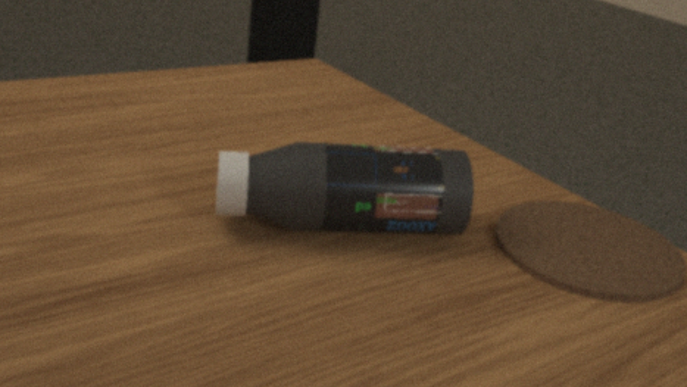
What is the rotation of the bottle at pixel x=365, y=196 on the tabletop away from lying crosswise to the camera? 8°
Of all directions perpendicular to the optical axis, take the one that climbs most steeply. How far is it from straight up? 25°
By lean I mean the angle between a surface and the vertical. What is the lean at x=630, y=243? 90°
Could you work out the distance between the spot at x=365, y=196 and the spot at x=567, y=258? 4.1 inches
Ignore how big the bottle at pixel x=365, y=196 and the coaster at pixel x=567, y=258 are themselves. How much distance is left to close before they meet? 0.8 inches
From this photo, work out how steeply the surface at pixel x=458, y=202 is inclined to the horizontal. 78°
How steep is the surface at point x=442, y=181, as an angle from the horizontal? 52°
